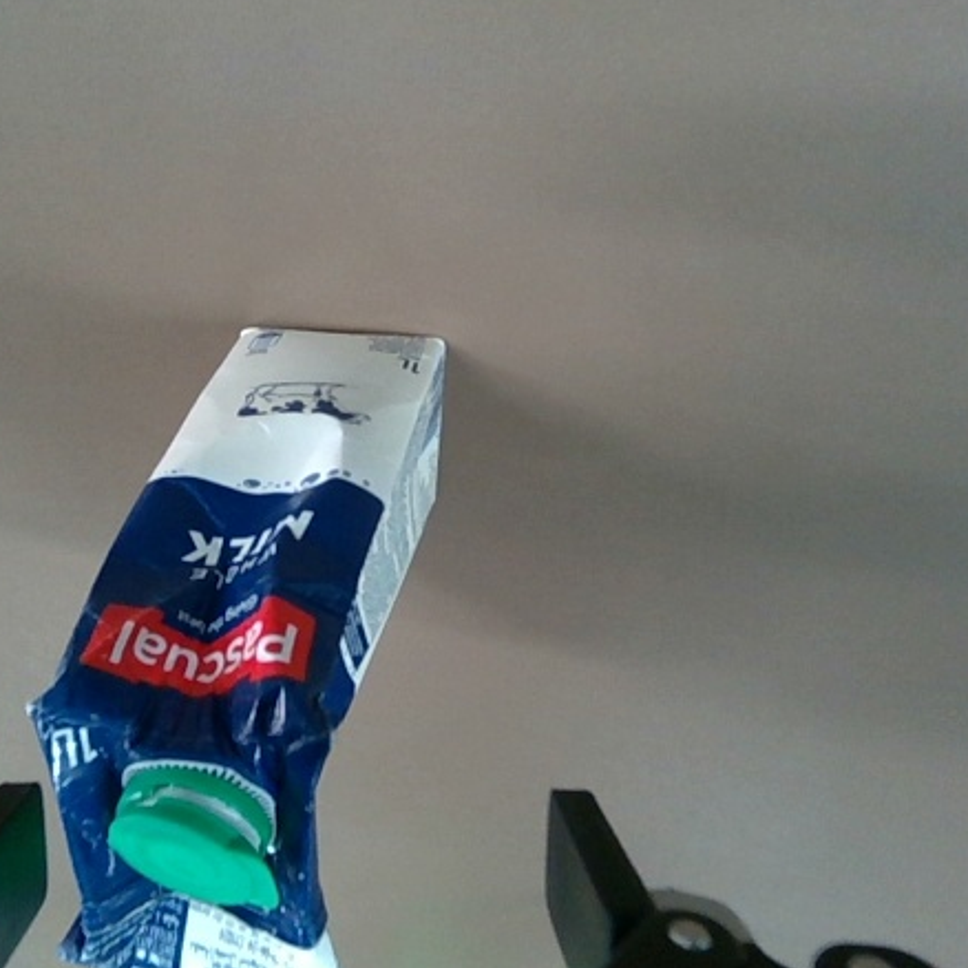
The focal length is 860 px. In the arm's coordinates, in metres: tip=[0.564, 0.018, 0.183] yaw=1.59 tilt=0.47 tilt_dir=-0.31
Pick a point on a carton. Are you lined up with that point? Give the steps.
Carton: pixel (246, 628)
Spot straight below the gripper: (304, 809)
Offset right in the picture ≈ -0.018 m
Offset up in the picture ≈ 0.019 m
Picture right, in the arm's axes = (cos(yaw), sin(yaw)) = (cos(1.59), sin(1.59)) = (-0.019, 1.000)
Picture up, in the arm's axes = (-sin(yaw), cos(yaw)) = (-1.000, -0.019)
Move = offset right × picture right + offset up × picture up = -0.018 × (-0.019, 1.000) + 0.019 × (-1.000, -0.019) = (-0.019, -0.018) m
Target = tip + move = (0.564, 0.018) + (-0.019, -0.018) = (0.545, 0.000) m
Distance to move = √((-0.019)² + (-0.018)²) = 0.026 m
Lined up (within 0.02 m)? 0.026 ≥ 0.02, so no
